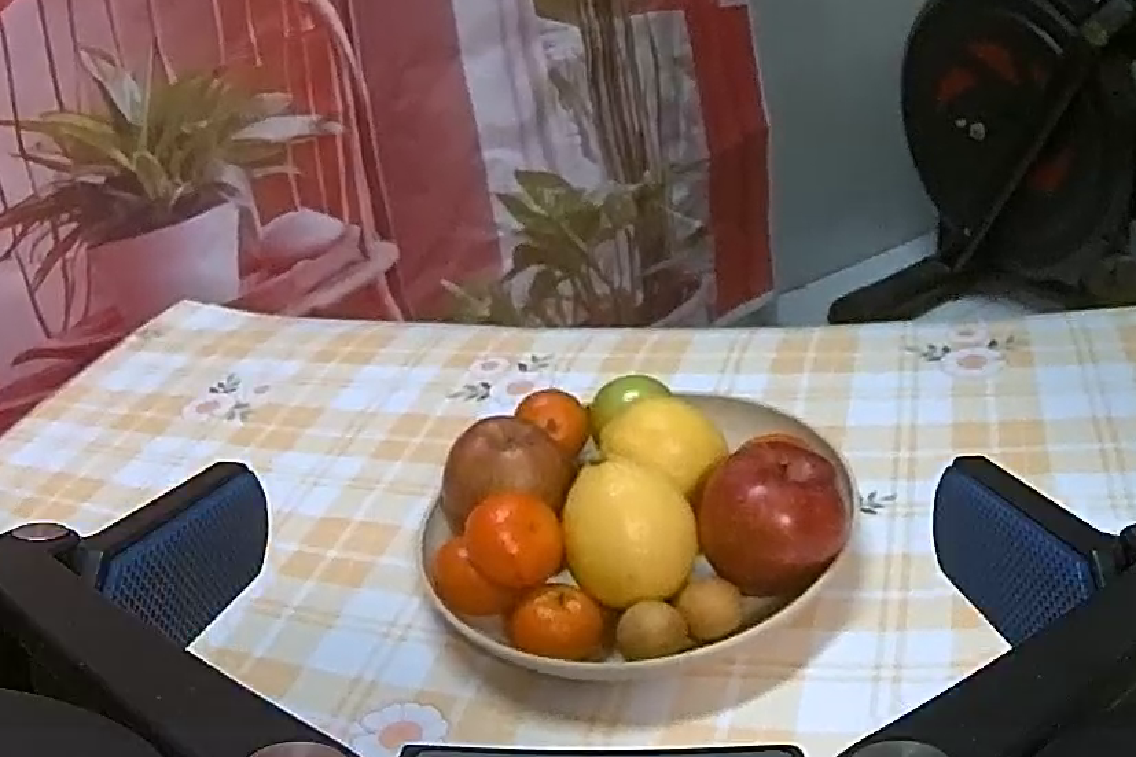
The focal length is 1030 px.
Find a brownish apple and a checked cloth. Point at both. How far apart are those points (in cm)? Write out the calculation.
Brownish apple: pixel (506, 459), depth ≈ 44.0 cm
Checked cloth: pixel (1131, 449), depth ≈ 44.8 cm
Difference in the image plane ≈ 30.2 cm
Depth difference = 44.8 - 44.0 = 0.8 cm
Total distance = sqrt(difference in the image plane^2 + depth difference^2) = sqrt(30.2^2 + 0.8^2) = 30.2 cm
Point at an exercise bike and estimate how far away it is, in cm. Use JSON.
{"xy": [1131, 92], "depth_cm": 124.1}
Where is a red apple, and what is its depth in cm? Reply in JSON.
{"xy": [776, 511], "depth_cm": 38.3}
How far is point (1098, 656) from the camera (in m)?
0.067
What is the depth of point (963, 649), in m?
0.360
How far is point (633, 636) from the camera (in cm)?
37.2
